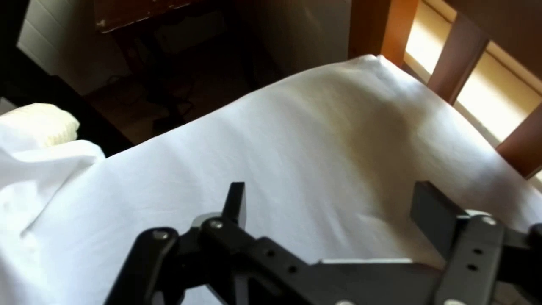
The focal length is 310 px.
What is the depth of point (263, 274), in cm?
8.4
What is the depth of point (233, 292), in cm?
10.1
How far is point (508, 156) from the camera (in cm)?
26.6
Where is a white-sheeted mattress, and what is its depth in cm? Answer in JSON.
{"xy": [275, 169], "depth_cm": 26.4}
